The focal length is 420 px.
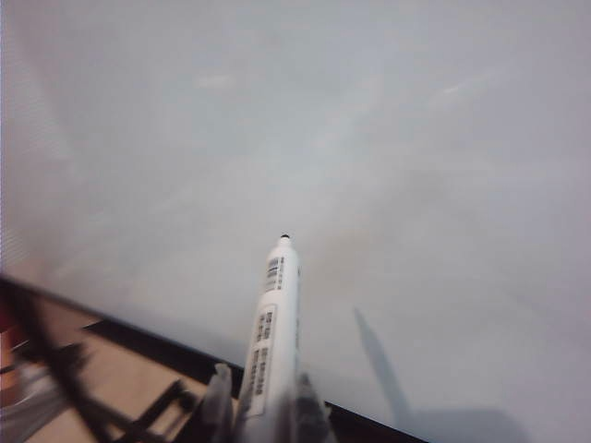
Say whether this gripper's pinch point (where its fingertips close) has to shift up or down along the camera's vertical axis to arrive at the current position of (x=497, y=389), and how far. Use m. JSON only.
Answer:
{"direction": "down", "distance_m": 0.091}

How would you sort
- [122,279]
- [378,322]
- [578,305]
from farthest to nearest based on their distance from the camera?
[122,279]
[378,322]
[578,305]

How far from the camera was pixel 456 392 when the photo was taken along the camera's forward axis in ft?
1.133

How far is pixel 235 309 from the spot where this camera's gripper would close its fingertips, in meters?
0.388

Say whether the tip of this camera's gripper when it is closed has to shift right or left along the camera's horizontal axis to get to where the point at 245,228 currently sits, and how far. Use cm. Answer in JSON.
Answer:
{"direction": "left", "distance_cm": 4.4}

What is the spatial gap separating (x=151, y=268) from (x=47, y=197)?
208 millimetres

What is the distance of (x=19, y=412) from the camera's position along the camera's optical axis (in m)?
1.378

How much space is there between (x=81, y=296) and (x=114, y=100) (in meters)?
0.410

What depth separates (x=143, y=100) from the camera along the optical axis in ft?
1.307

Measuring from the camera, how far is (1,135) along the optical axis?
59.0 cm

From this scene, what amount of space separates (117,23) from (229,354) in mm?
381

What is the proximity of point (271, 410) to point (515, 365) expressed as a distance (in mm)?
280

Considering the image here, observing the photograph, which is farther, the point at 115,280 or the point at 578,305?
the point at 115,280

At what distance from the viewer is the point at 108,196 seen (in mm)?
510

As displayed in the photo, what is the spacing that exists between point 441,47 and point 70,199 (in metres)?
0.511

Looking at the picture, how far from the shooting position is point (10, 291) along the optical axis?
1.010 metres

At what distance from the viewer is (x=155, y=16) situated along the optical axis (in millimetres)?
344

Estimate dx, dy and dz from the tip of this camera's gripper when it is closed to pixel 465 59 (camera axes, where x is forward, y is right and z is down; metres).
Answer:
(0.145, 0.103, -0.129)

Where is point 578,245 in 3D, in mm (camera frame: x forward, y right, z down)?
(252, 166, 15)

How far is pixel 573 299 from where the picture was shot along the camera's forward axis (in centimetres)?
26.4

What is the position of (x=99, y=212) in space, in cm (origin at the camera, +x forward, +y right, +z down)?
(54.1, -25.8, -0.9)

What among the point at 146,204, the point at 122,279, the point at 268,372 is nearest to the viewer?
the point at 268,372

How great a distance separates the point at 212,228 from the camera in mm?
428

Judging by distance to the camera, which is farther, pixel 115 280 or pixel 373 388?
pixel 115 280

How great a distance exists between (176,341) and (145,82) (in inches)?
14.25

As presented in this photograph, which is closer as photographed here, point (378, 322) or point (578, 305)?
point (578, 305)

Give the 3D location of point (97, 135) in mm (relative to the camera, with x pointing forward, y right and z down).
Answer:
(466, -225, -94)
